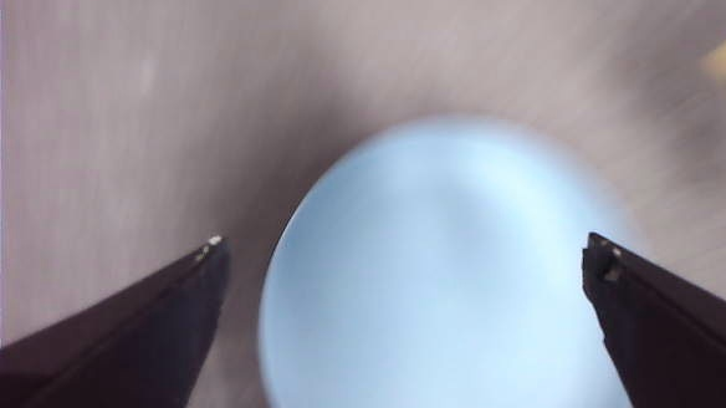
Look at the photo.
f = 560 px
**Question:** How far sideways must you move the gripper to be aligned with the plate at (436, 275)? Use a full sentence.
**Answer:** Seen from the wrist camera, the plate at (436, 275) is offset from the fingertips by 0.7 in to the right.

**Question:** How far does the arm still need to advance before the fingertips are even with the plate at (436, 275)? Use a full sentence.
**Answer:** The forward offset of the plate at (436, 275) from the gripper's fingertips along the approach axis is 6.4 in.

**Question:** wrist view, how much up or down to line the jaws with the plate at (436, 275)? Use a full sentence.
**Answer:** In the eye-in-hand camera, the up/down gap between the gripper's aim and the plate at (436, 275) is 4.5 in down.

